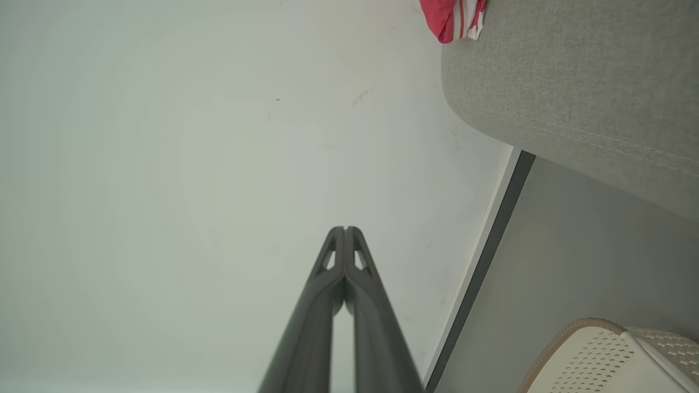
### how far between point (516, 40) and point (378, 129)
Options: 118 centimetres | 37 centimetres | 80 centimetres | 54 centimetres
37 centimetres

### the depth at point (378, 129)?
Options: 111 centimetres | 58 centimetres
58 centimetres

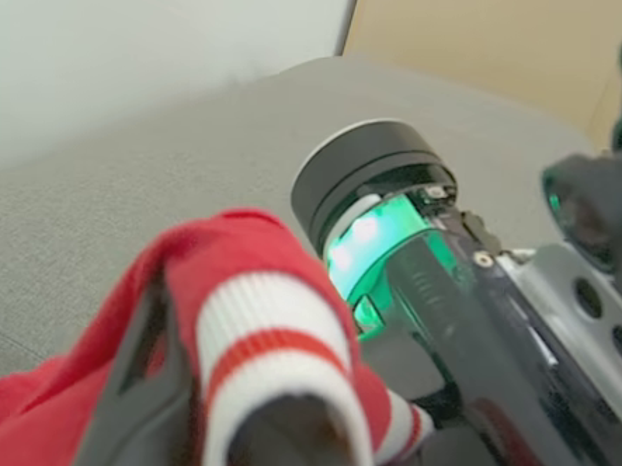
### how far between point (437, 23) and point (267, 287)
Options: 354 centimetres | 173 centimetres | 727 centimetres
173 centimetres

### the depth at point (287, 145)?
Options: 80 centimetres | 15 centimetres | 46 centimetres | 27 centimetres
80 centimetres

